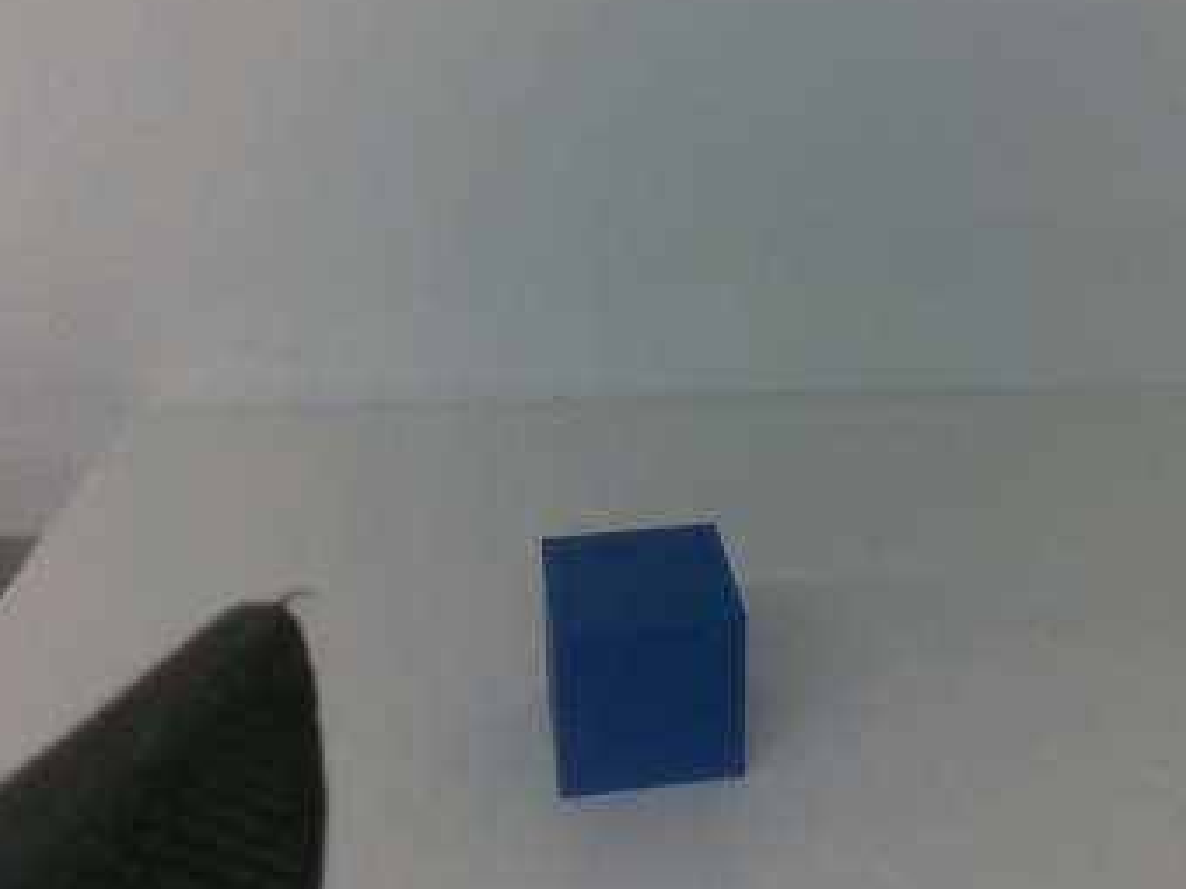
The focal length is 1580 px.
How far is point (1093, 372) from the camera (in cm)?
66.3
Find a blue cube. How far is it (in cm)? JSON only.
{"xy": [648, 659], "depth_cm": 40.9}
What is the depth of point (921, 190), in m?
0.628
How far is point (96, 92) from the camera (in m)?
0.595
